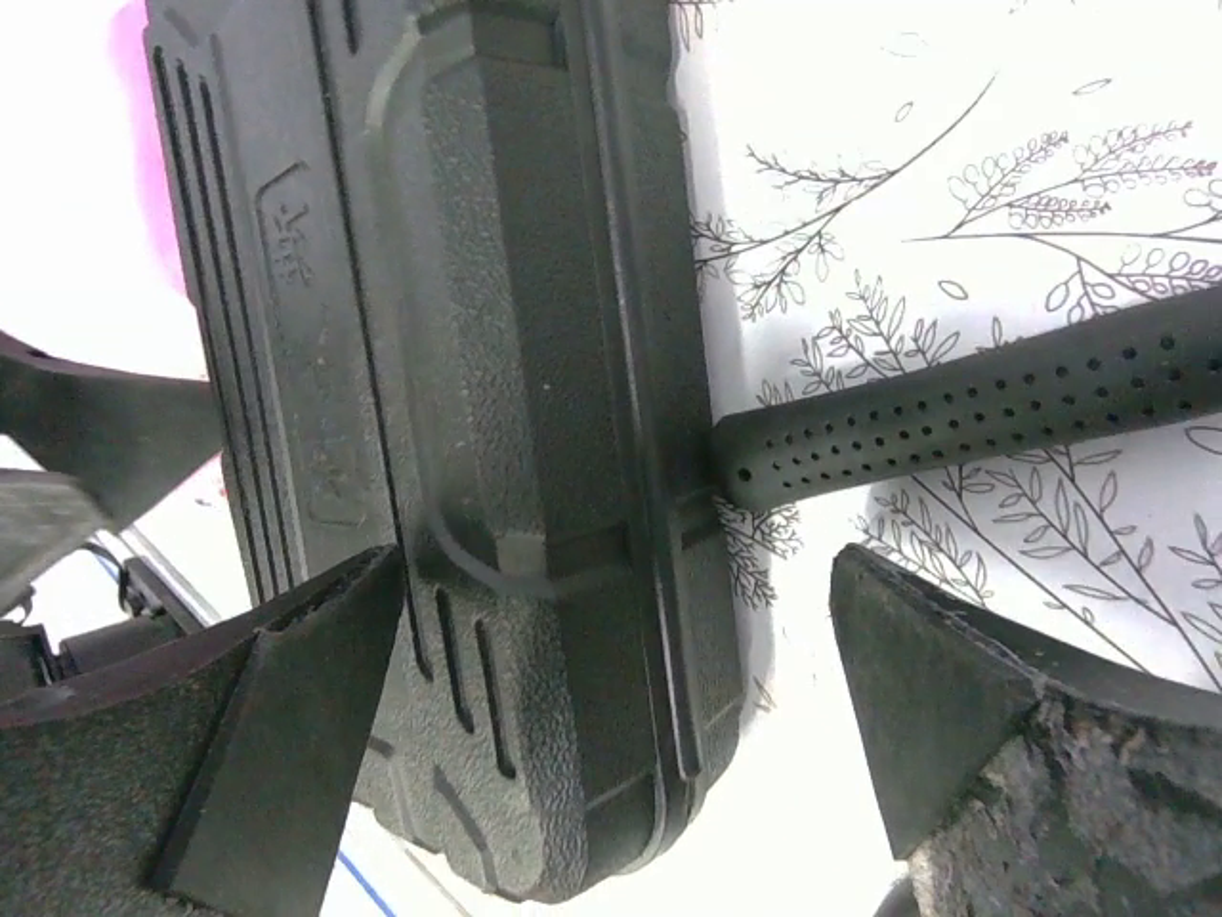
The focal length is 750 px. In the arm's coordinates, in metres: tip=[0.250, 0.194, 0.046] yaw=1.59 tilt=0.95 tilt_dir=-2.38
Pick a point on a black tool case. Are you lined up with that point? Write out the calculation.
Black tool case: pixel (430, 195)
Spot straight below the gripper: (614, 560)
Gap right in the image: about -0.020 m
Gap up in the image: about 0.068 m
Image right, in the arm's axes = (cos(yaw), sin(yaw)) = (cos(1.59), sin(1.59)) = (-0.019, 1.000)
Image up, in the arm's axes = (-sin(yaw), cos(yaw)) = (-1.000, -0.019)
Move = gap right * image right + gap up * image up = -0.020 * (-0.019, 1.000) + 0.068 * (-1.000, -0.019) = (-0.068, -0.021) m
Target = tip + move = (0.250, 0.194) + (-0.068, -0.021) = (0.182, 0.173) m
Distance to move = sqrt((-0.068)^2 + (-0.021)^2) = 0.071 m
Lined up (within 0.02 m)? 0.071 >= 0.02, so no
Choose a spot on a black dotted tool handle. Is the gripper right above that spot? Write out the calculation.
Black dotted tool handle: pixel (1138, 367)
Spot straight below the gripper: (614, 560)
Gap right in the image: about 0.079 m
Gap up in the image: about 0.041 m
Image right, in the arm's axes = (cos(yaw), sin(yaw)) = (cos(1.59), sin(1.59)) = (-0.019, 1.000)
Image up, in the arm's axes = (-sin(yaw), cos(yaw)) = (-1.000, -0.019)
Move = gap right * image right + gap up * image up = 0.079 * (-0.019, 1.000) + 0.041 * (-1.000, -0.019) = (-0.043, 0.078) m
Target = tip + move = (0.250, 0.194) + (-0.043, 0.078) = (0.207, 0.272) m
Distance to move = sqrt((-0.043)^2 + 0.078^2) = 0.089 m
Lined up (within 0.02 m)? 0.089 >= 0.02, so no
